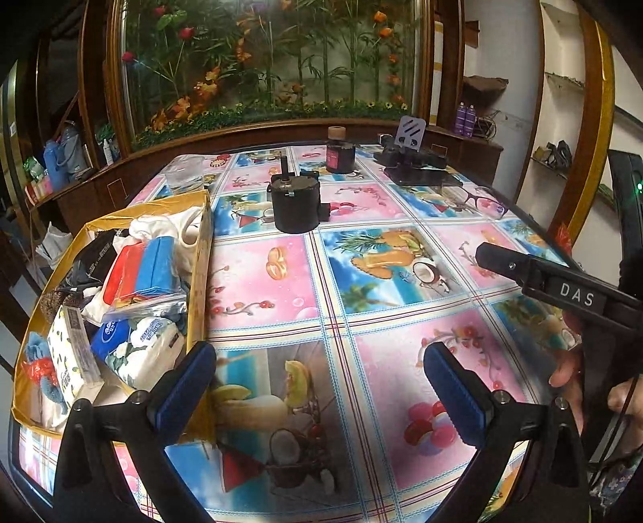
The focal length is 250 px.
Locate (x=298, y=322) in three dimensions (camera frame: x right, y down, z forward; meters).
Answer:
(-0.018, 0.043, 0.204)

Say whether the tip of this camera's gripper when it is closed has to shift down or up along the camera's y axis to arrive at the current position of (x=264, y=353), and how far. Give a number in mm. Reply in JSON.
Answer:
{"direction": "down", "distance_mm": 29}

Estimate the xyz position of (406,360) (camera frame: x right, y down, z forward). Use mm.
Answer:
(67, 69, 174)

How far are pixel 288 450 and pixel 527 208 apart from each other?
1604mm

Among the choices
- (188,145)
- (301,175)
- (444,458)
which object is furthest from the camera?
(188,145)

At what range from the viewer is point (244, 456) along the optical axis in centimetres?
11.9

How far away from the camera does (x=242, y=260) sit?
0.872ft

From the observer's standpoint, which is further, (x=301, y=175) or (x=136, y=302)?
(x=301, y=175)

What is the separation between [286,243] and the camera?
28.6cm

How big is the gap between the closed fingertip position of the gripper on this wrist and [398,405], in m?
0.082

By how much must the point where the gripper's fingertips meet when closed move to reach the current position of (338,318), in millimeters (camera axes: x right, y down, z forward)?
(15, 6, 75)

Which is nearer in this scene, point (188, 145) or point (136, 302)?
point (136, 302)

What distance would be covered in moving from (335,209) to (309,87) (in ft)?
3.953

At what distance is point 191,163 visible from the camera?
34.0 centimetres

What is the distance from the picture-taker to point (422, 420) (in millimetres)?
136

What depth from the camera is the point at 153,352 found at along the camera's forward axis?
121mm

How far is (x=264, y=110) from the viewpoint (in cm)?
114.0

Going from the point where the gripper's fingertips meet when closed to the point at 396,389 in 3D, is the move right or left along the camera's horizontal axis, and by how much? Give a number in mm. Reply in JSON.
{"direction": "right", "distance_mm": 54}

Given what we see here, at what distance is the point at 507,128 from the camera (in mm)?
1111

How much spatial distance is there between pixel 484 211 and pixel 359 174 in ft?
0.833

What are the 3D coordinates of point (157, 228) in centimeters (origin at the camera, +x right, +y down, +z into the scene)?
(-16.4, -4.3, 20.8)

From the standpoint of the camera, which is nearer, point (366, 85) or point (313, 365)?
point (313, 365)

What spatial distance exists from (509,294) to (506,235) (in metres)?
0.146

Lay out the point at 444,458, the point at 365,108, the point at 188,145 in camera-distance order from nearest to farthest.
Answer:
the point at 444,458, the point at 188,145, the point at 365,108

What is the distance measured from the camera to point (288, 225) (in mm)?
293

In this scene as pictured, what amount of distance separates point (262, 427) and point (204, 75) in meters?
1.480

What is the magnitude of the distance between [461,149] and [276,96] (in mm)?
1148
